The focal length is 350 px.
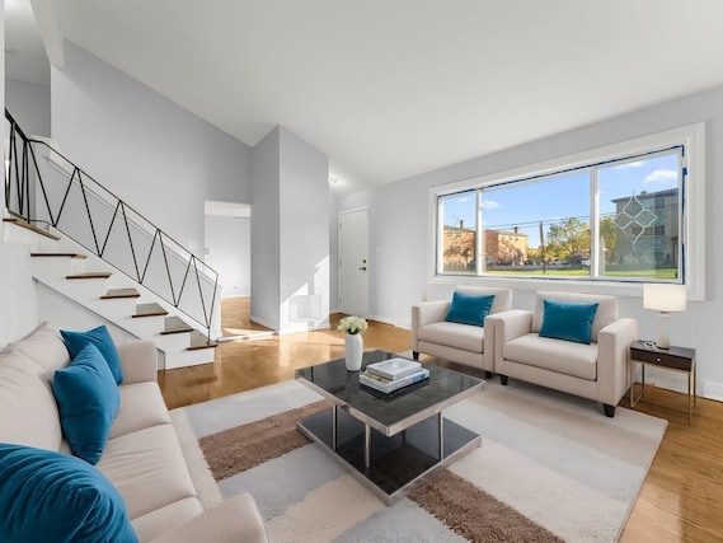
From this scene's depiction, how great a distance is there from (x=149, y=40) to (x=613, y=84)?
17.0ft

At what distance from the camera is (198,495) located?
174cm

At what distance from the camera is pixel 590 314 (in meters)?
3.09

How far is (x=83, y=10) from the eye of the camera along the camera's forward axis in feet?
13.6

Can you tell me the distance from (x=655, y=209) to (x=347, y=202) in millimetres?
4932

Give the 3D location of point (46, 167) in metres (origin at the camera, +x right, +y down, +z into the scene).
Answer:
(-4.14, -1.37, 4.51)

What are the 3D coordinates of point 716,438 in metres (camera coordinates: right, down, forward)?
(2.34, 1.10, 2.35)

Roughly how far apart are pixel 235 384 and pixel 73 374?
1981 mm

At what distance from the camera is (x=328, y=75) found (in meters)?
3.95

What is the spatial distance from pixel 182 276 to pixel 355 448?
4578mm

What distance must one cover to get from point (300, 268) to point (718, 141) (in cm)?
487

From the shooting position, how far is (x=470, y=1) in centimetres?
269

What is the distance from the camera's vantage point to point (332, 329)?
18.9 feet

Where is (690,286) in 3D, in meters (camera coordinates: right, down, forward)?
(2.83, 0.13, 3.05)

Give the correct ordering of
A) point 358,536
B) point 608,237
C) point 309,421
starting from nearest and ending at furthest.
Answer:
point 358,536
point 309,421
point 608,237

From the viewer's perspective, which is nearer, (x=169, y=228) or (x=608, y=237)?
(x=608, y=237)

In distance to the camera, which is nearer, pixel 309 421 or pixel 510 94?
pixel 309 421

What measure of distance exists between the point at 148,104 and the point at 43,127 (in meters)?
1.65

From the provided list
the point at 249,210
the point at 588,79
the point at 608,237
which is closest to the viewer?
the point at 588,79

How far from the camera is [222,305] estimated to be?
834 cm

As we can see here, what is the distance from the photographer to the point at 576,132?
3777 millimetres

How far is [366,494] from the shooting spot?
178cm

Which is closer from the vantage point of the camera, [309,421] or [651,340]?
[309,421]
